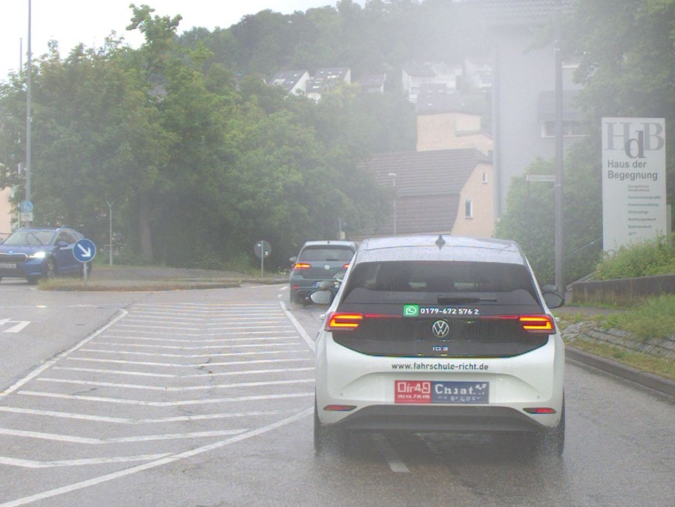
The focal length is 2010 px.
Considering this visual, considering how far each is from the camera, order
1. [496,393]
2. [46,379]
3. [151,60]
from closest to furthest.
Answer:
[496,393] → [46,379] → [151,60]

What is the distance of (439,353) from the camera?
13.2 meters

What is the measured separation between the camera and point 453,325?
1320 cm

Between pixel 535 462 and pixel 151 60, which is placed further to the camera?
pixel 151 60

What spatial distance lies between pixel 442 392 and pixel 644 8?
33314mm

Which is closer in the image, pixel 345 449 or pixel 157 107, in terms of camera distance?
pixel 345 449

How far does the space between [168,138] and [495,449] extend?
5923 centimetres

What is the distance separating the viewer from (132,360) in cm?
2408

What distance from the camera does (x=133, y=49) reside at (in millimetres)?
72863

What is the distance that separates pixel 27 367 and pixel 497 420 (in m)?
10.5

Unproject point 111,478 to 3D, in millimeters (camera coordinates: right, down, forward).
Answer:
(-1432, 1412, 12692)

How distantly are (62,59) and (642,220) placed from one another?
116ft

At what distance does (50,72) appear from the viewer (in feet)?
231

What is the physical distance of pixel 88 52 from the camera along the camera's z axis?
68.9m

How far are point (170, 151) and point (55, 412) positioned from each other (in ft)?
177

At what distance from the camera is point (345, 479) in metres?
13.1

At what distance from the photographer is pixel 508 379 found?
13201 mm

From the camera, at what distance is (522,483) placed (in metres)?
13.0

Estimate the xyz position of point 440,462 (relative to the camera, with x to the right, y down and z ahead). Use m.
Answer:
(0.69, 1.39, 13.47)

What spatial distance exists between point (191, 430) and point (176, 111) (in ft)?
212

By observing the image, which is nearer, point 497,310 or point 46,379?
point 497,310

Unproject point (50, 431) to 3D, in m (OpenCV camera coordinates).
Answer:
(-2.25, 1.38, 15.71)

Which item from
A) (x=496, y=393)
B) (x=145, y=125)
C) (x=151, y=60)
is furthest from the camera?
(x=151, y=60)
